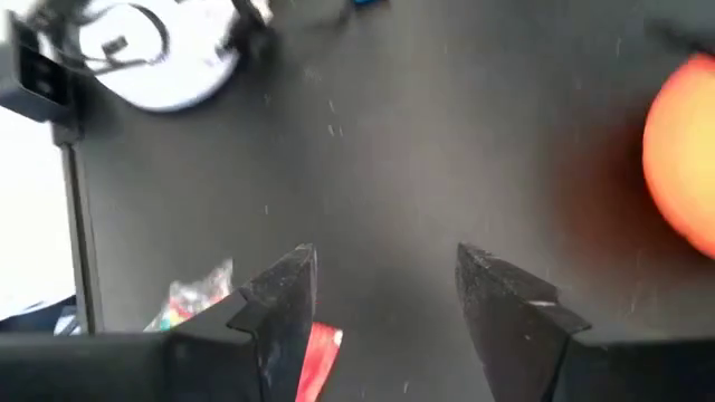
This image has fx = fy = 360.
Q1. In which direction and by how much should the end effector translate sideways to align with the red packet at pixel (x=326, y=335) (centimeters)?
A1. 3.1 cm to the left

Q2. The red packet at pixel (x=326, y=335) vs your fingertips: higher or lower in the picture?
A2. lower

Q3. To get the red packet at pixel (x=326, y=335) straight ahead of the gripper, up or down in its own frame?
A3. down

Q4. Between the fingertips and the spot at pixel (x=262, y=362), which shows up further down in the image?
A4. the spot at pixel (x=262, y=362)

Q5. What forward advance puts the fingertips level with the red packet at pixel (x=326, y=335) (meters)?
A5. 0.103 m

